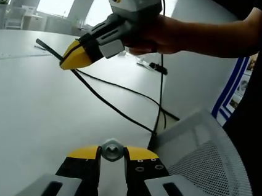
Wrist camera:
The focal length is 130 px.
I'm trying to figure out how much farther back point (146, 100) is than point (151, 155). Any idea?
~51.1 cm
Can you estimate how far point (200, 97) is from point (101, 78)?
~227.6 cm
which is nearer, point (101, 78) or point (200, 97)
Point (101, 78)
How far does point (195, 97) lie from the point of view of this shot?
~232.7 cm
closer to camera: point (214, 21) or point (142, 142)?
Point (142, 142)
